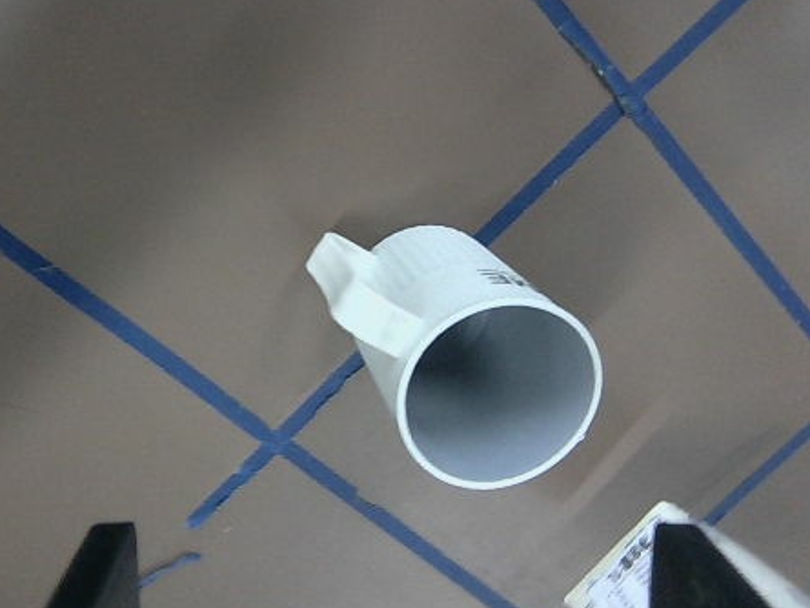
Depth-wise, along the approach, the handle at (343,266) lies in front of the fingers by 179 mm.
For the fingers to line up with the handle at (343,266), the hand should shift 5 mm to the left.
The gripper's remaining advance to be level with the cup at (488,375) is 227 mm.
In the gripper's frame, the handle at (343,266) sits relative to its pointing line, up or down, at 28 mm up.
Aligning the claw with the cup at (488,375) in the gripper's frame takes 63 mm to the right and 30 mm down.
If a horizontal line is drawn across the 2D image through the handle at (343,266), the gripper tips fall below it.
